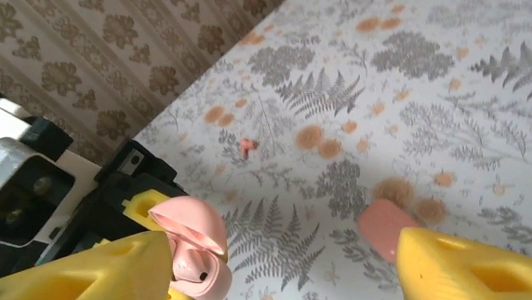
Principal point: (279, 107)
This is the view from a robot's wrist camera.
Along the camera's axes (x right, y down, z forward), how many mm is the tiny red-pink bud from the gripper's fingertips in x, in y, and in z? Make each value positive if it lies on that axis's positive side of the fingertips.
(-46, 21, 434)
